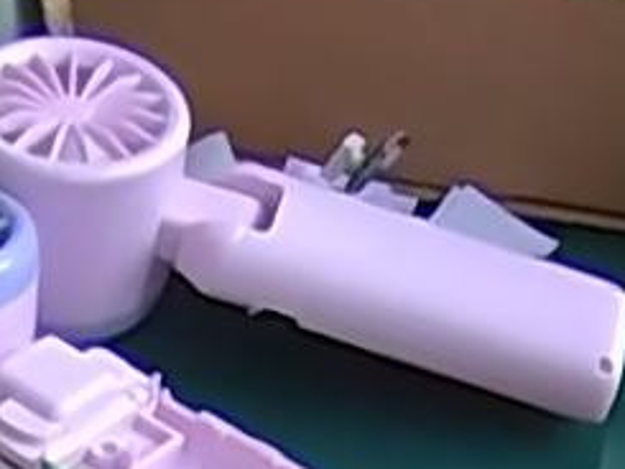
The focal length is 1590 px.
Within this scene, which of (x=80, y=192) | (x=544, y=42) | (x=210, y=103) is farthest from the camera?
(x=210, y=103)

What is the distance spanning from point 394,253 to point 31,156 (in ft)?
0.288

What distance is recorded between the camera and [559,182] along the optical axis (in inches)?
16.79

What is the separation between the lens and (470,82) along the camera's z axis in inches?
16.15

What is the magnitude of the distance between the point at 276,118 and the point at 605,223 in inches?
3.74

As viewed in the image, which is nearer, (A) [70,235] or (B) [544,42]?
(A) [70,235]

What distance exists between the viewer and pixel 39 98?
0.368 m

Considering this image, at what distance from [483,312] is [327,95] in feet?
0.296

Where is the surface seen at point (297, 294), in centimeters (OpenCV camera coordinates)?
(-0.3, 1.4, 36.2)

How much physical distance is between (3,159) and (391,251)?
0.093 metres

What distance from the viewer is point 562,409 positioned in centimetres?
36.6

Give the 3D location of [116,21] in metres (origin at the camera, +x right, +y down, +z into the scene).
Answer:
(-0.052, -0.057, 0.425)

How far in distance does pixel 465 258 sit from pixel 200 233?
2.54 inches

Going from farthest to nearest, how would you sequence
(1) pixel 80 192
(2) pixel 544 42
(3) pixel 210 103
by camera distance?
(3) pixel 210 103 → (2) pixel 544 42 → (1) pixel 80 192

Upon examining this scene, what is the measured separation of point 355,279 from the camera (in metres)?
0.369

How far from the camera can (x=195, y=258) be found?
0.367 meters

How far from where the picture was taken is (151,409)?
331mm

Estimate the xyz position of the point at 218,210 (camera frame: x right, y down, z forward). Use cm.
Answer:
(-2.2, -0.6, 37.6)

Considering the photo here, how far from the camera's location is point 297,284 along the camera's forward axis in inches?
14.29

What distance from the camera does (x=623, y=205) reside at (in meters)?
0.428

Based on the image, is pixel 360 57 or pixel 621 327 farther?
pixel 360 57

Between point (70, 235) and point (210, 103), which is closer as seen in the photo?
point (70, 235)

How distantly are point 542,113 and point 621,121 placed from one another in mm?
20
